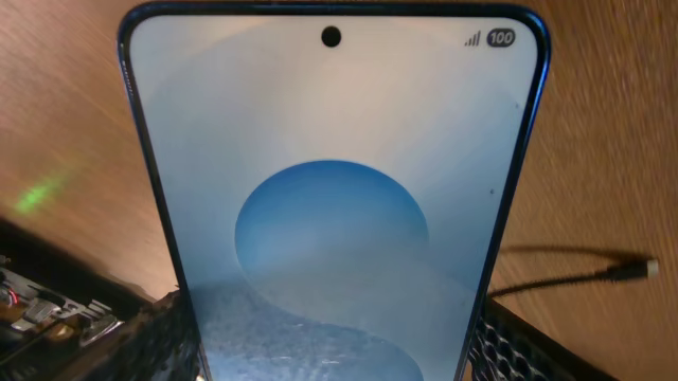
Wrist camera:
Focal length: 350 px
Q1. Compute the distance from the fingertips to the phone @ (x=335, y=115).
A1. 2.2 in

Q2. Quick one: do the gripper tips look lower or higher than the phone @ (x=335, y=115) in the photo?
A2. lower

